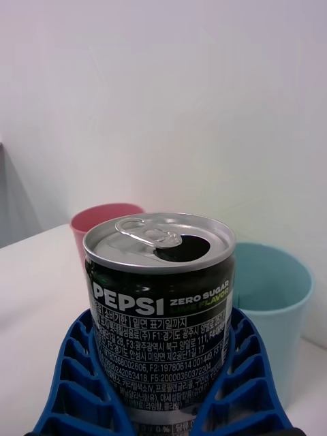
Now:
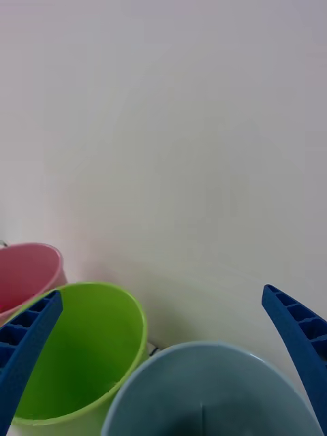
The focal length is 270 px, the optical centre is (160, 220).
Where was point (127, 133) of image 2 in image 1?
[194, 127]
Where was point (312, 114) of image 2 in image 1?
[309, 110]
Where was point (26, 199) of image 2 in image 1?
[105, 182]
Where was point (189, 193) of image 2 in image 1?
[233, 164]
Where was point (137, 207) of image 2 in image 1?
[195, 178]
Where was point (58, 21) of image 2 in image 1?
[154, 59]
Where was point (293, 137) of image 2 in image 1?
[300, 124]
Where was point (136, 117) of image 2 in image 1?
[201, 117]
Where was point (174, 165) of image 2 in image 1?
[224, 146]
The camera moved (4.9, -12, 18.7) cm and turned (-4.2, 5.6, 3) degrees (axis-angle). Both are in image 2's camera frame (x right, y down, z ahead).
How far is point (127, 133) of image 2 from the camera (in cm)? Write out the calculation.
Same point in image 1: (194, 127)
Lens distortion: small
Corrected for the turn = (194, 127) rotated by (4.2, -5.6, -3) degrees = (162, 104)
Disparity in x = 162 - 127 = 35 px
Pixels from centre = 162 - 160 = 2 px
Depth = (focal length × move right - pixels from centre × move ahead) / disparity = (270 × 4.9 - 2 × 18.7) / 35 = (1323 - 37.4) / 35 = 1285.6 / 35 = 36.7 cm
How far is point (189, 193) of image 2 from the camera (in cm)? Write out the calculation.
Same point in image 1: (233, 164)
Lens distortion: small
Corrected for the turn = (233, 164) rotated by (4.2, -5.6, -3) degrees = (203, 141)
Disparity in y = 141 - 193 = -52 px
Pixels from centre = 141 - 220 = -79 px
Depth = (focal length × move down - pixels from centre × move ahead) / disparity = (270 × (-12) - (-79) × 18.7) / (-52) = (-3240 - (-1477.3)) / (-52) = -1762.7 / (-52) = 33.9 cm
